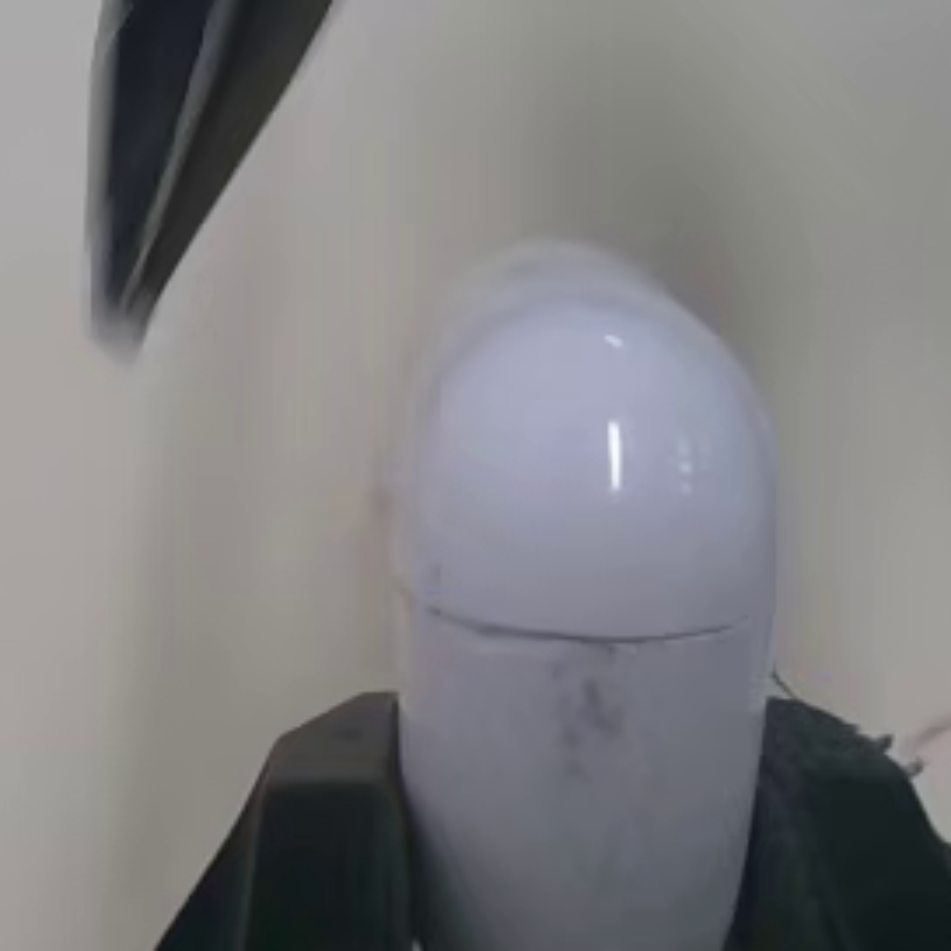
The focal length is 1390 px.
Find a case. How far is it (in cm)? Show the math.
Pixel: (575, 652)
Edges: (400, 646), (770, 646)
Apparent size = 770 − 400 = 370 px
Real size ≈ 2.0 cm
Distance from the camera = focal length × real size ÷ apparent size = 1390 × 2.0 ÷ 370 = 7.5 cm
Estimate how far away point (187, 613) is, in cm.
23.2
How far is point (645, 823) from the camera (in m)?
0.071
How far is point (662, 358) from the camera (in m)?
0.073
